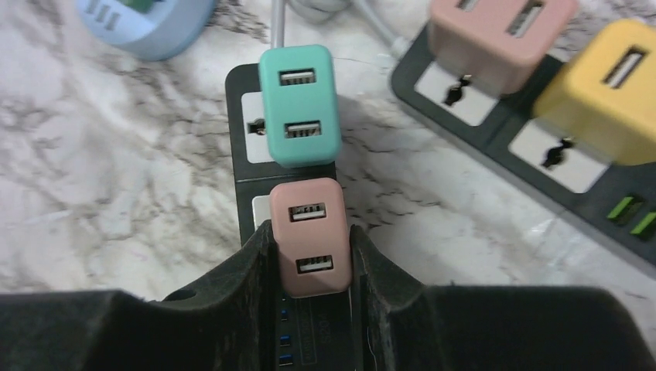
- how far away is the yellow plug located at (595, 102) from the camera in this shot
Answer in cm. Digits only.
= 9.6
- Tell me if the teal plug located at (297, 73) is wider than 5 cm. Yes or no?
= No.
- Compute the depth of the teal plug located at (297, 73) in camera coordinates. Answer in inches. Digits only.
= 4.6
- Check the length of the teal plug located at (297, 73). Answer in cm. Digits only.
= 4.1
